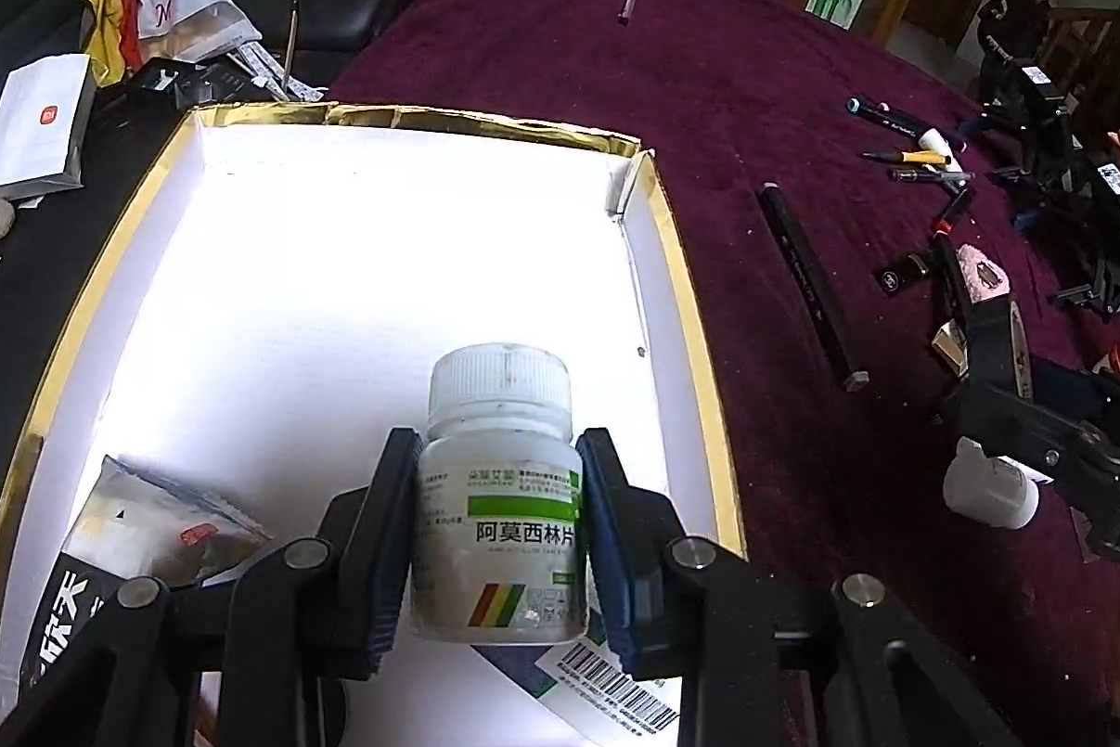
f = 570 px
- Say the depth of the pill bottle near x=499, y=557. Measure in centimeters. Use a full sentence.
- The estimated depth of the pill bottle near x=499, y=557 from the camera is 9.0 cm.
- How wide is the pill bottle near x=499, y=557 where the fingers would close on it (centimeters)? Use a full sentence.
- For the pill bottle near x=499, y=557, the width is 3.0 cm.
